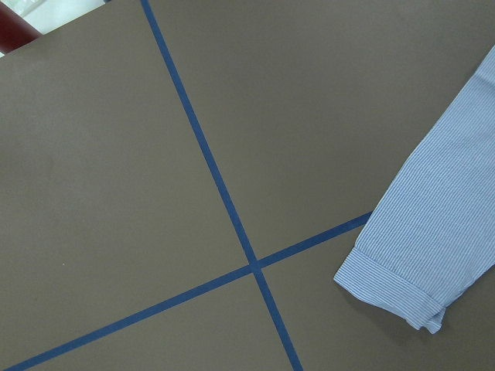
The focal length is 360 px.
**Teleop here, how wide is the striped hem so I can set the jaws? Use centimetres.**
3.7

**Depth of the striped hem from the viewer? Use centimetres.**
38.2

